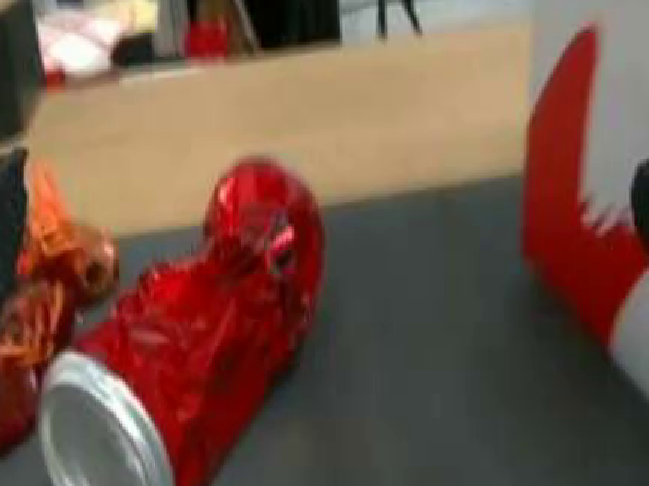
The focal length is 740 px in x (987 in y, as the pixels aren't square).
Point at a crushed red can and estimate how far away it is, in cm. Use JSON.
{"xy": [151, 399], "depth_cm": 23.6}
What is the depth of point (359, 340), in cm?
31.5
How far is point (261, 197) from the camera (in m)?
0.319
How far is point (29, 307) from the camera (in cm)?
32.2
